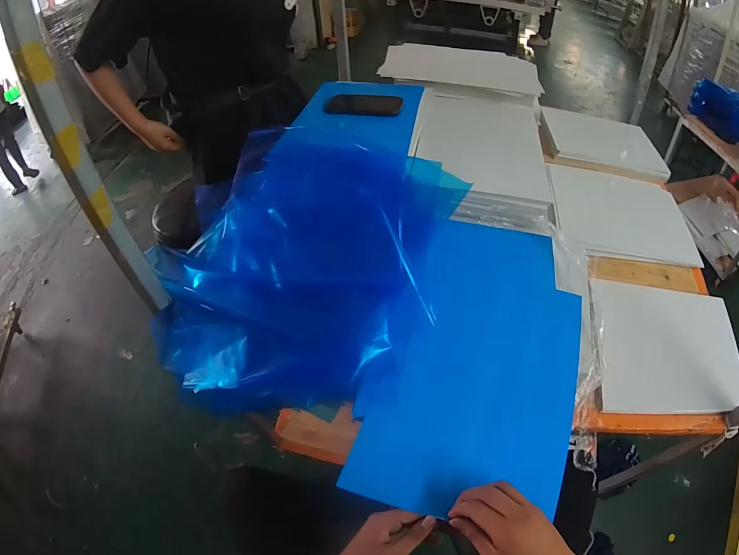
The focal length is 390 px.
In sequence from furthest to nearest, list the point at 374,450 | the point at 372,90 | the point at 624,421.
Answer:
the point at 372,90, the point at 624,421, the point at 374,450

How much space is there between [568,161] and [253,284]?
79.0cm

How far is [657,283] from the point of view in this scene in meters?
0.60

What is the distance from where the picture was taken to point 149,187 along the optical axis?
2.01 meters

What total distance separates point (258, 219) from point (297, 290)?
5.25 inches

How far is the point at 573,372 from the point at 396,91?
683 mm

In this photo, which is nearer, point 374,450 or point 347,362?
point 374,450

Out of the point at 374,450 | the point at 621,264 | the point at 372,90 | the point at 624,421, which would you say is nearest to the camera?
the point at 374,450

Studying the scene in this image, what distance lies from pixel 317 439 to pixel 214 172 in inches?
30.01

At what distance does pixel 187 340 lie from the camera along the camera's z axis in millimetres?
477

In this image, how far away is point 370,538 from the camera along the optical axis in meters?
0.34

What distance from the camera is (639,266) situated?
2.008 feet

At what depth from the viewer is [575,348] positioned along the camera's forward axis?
0.47m

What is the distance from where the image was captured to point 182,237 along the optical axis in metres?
0.84

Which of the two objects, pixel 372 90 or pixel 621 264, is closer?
pixel 621 264

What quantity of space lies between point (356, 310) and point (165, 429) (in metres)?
1.11

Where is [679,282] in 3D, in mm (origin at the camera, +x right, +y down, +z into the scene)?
(634, 14, 599)

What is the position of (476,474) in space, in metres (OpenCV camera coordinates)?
(0.120, 0.221, 0.380)

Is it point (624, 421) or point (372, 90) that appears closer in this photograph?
point (624, 421)

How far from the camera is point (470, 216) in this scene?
0.60 m

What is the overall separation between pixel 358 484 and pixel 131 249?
387 mm

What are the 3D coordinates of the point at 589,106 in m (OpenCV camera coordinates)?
(1.731, -1.328, 2.445)

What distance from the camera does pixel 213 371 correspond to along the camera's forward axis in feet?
1.46
